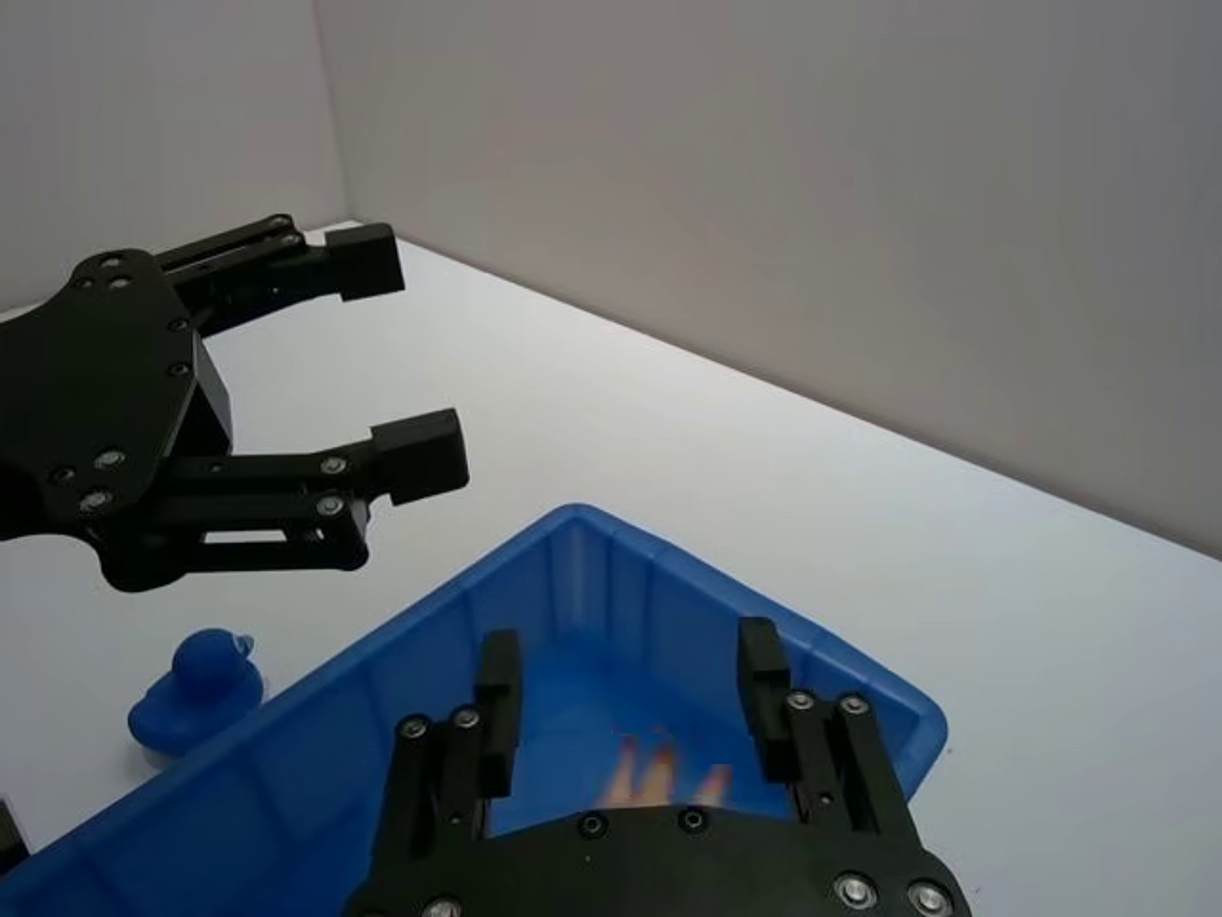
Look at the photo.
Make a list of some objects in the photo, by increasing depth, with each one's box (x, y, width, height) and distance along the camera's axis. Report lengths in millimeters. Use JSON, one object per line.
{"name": "blue rubber duck", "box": [128, 629, 135, 128], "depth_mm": 308}
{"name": "blue plastic bin", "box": [0, 506, 947, 411], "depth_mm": 349}

